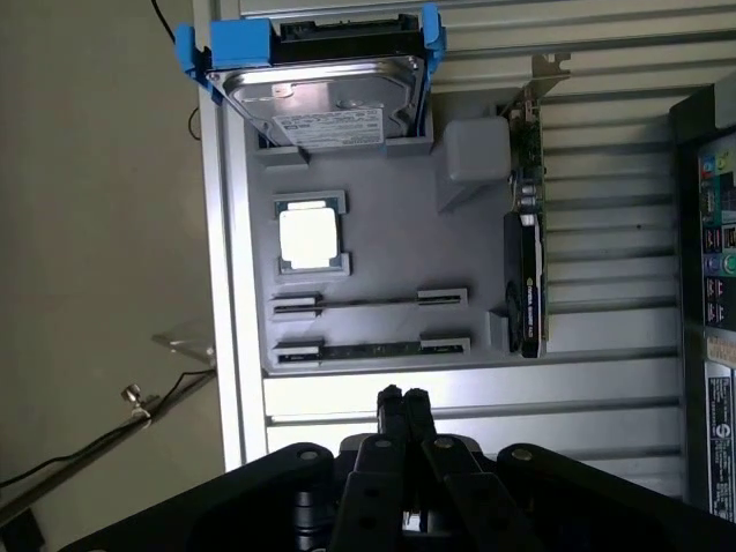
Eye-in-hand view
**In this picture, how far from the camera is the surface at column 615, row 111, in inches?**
Estimated at 13.6in.

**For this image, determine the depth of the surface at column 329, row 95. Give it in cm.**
I'd say 22.7cm.

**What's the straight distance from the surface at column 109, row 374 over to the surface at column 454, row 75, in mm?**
Somewhere around 1265mm.

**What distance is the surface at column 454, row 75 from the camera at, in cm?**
I'd say 34.9cm.

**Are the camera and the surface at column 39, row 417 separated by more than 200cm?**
No.

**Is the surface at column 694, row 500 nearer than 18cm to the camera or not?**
No.

